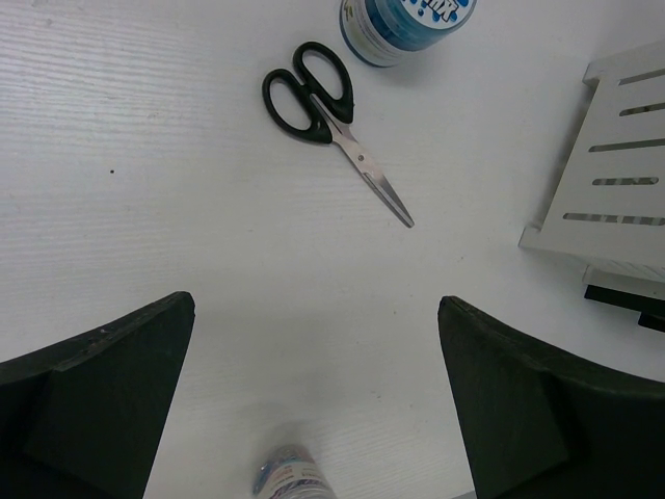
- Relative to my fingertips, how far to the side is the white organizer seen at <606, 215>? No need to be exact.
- Estimate: 22 centimeters to the right.
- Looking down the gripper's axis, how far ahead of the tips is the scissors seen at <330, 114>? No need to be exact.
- About 18 centimeters, forward only.
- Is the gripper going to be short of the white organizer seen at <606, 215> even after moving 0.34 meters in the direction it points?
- Nope.
